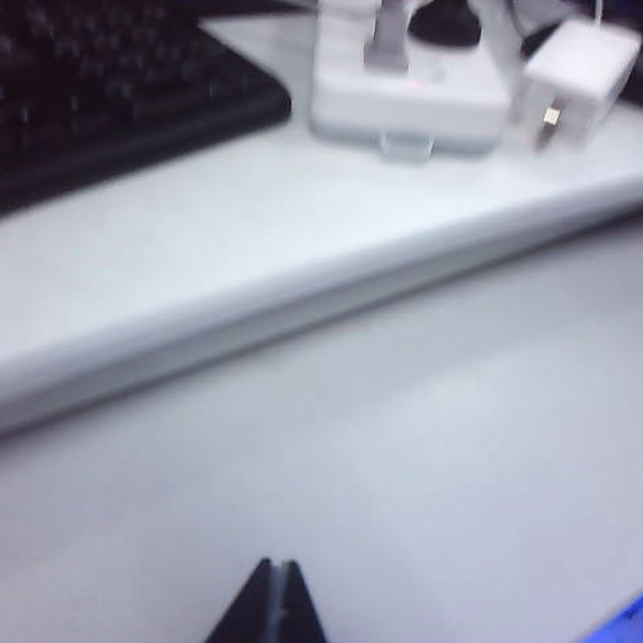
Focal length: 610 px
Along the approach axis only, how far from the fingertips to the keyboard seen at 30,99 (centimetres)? 17.7
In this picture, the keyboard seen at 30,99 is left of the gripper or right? left
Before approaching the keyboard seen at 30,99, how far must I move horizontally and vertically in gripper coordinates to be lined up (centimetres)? 10.9 to the left / 4.1 up
